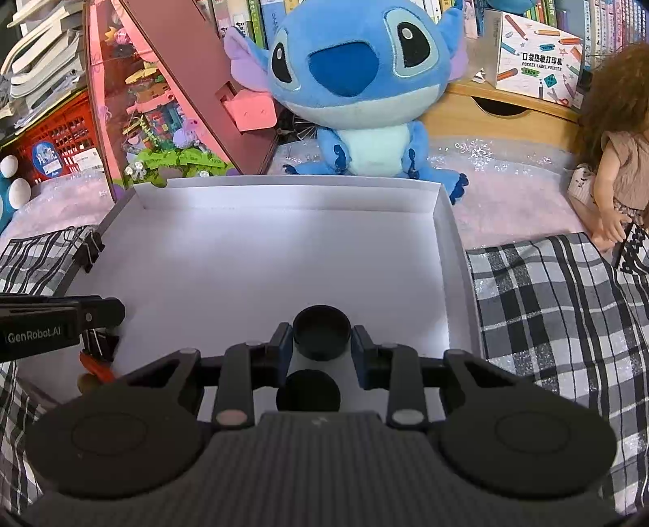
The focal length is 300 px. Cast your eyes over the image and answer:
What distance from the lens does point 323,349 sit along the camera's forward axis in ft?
0.49

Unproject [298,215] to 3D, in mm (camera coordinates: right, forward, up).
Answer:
(-18, 243, 35)

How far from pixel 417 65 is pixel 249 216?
6.95 inches

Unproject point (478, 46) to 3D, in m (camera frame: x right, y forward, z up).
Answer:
(0.182, 0.248, 0.243)

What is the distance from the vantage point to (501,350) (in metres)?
0.16

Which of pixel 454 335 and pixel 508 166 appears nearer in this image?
pixel 454 335

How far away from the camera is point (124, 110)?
226 millimetres

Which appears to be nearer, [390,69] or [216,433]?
[216,433]

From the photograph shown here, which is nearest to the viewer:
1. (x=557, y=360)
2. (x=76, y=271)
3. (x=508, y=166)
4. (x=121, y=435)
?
(x=121, y=435)

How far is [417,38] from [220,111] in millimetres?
171

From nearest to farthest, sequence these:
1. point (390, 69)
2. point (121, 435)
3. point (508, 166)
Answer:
1. point (121, 435)
2. point (390, 69)
3. point (508, 166)

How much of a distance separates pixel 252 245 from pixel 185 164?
116 mm

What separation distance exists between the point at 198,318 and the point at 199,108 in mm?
165

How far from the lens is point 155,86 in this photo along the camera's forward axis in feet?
0.69

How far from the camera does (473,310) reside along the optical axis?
14.8 cm

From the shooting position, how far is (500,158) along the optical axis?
0.927 feet

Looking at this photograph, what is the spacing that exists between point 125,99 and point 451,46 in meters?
0.30

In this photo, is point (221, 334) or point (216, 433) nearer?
point (216, 433)

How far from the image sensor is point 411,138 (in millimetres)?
228

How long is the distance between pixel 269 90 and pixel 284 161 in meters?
0.09

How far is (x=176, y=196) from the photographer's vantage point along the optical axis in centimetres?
26.4

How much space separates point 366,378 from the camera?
3.71 inches

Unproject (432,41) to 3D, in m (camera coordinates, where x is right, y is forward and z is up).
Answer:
(0.079, 0.163, 0.153)
